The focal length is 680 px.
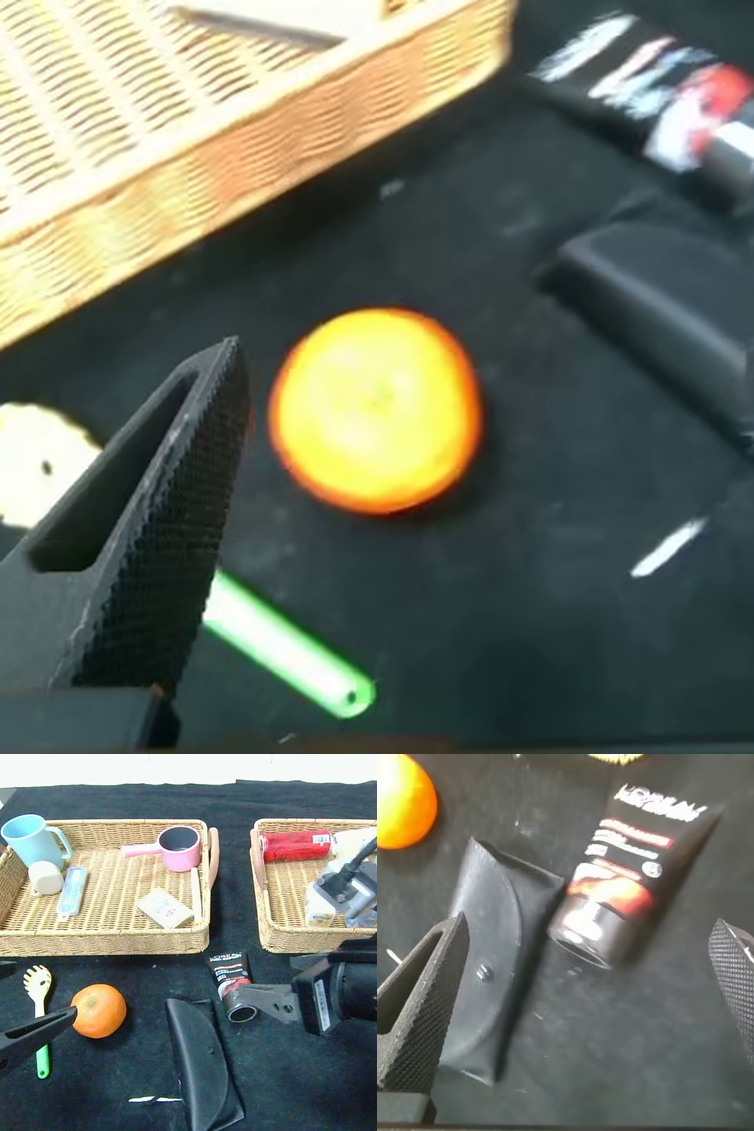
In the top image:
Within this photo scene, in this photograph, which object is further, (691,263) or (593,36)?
(593,36)

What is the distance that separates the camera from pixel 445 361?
0.243m

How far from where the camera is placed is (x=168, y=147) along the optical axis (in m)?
0.241

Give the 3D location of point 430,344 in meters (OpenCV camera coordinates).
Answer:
(0.020, -0.012, 0.244)

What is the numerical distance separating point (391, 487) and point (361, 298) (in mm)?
98

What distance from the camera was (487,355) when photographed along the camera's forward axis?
29.2cm

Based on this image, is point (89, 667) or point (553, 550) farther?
point (553, 550)

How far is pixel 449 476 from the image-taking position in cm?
24.1

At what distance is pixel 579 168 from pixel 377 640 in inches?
9.09

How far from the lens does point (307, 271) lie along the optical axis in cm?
30.0

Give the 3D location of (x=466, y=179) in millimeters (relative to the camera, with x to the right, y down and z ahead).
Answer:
(43, -93, 314)

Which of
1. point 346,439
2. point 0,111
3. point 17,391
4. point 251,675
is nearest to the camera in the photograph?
point 346,439

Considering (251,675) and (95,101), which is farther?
(95,101)

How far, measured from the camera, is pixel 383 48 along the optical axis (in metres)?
0.261

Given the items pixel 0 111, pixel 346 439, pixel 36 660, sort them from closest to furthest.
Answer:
1. pixel 36 660
2. pixel 346 439
3. pixel 0 111

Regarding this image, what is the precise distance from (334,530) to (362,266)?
114 millimetres

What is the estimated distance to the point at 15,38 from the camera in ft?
1.033

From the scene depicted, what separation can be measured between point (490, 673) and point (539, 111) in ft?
0.841

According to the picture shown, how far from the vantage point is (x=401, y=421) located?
232 mm

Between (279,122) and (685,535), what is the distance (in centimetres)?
23.5

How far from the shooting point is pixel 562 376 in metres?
0.291

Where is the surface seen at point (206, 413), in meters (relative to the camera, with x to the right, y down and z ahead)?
(-0.025, 0.005, 0.104)

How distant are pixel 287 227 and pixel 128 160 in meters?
0.081
